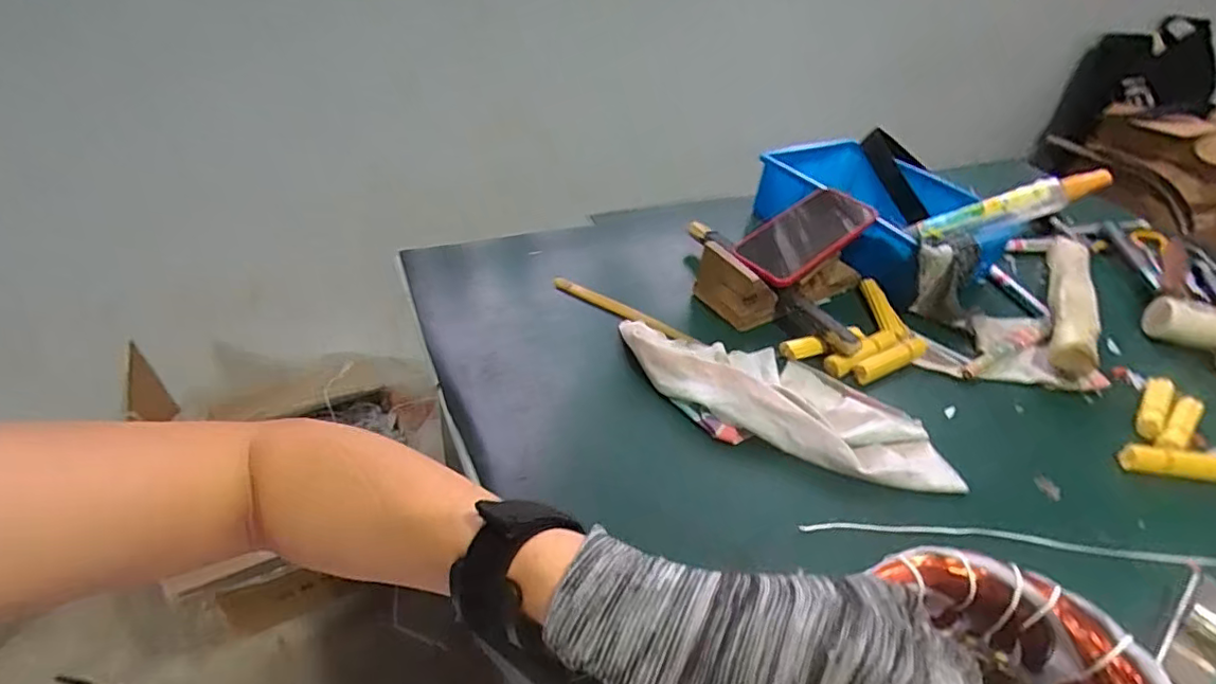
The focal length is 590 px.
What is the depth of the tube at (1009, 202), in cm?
72.9
